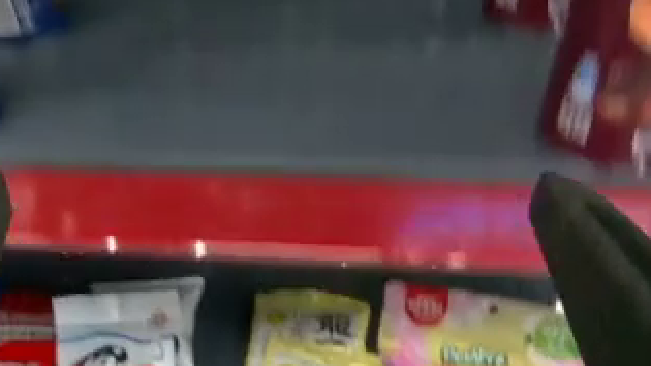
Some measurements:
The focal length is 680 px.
Input: Tell me how far into the scene the point seen at (649, 1) sits, measured from the camera. (Unit: cm) Digits only.
Output: 29.0
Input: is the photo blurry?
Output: Yes, it's blurry across most of the frame.
Input: Who is nearer to the camera, the surface at (348, 325) or the surface at (73, 158)?
Output: surface at (73, 158)
Input: For the surface at (583, 54) and the surface at (542, 362), which is farther from the camera?
Output: surface at (542, 362)
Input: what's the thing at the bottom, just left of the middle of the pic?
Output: a yellow packet
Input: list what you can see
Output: snack-style packets, a red shelf edge, a grey shelf, dark gripper fingers
